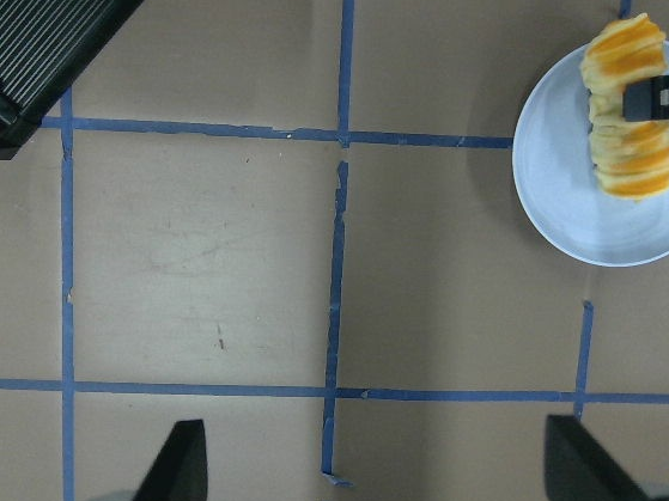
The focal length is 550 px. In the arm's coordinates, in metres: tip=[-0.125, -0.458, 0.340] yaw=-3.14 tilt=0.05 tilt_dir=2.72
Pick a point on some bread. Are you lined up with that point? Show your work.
Bread: pixel (631, 152)
Going straight down, the gripper lands at: (322, 246)
Offset right in the image ≈ 0.252 m
Offset up in the image ≈ 0.083 m
Image right, in the arm's axes = (cos(yaw), sin(yaw)) = (cos(-3.14), sin(-3.14)) = (-1.000, -0.002)
Image up, in the arm's axes = (-sin(yaw), cos(yaw)) = (0.002, -1.000)
Move = offset right · image right + offset up · image up = 0.252 · (-1.000, -0.002) + 0.083 · (0.002, -1.000) = (-0.252, -0.084) m
Goal = tip + move = (-0.125, -0.458) + (-0.252, -0.084) = (-0.377, -0.542) m
Distance to move = √((-0.252)² + (-0.084)²) = 0.266 m
Lined up (within 0.02 m)? 0.266 ≥ 0.02, so no
